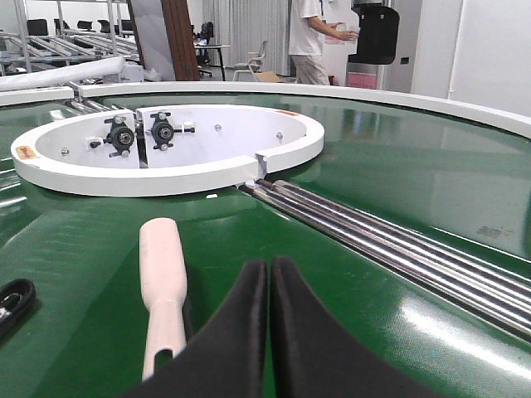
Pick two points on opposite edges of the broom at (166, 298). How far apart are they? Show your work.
True span ~ 3.4 cm
Endpoints: (142, 299), (185, 298)
Span in the image = sqrt((185 - 142)**2 + (299 - 298)**2) = 43 px
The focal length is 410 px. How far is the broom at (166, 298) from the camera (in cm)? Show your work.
Distance = focal length * true span / span in the image = 410 * 3.4 / 43 = 32.4 cm
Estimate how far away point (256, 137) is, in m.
1.134
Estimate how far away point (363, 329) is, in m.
0.364
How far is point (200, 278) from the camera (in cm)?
43.9
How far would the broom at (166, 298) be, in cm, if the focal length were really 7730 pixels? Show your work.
Distance = focal length * true span / span in the image = 7730 * 3.4 / 43 = 611.2 cm
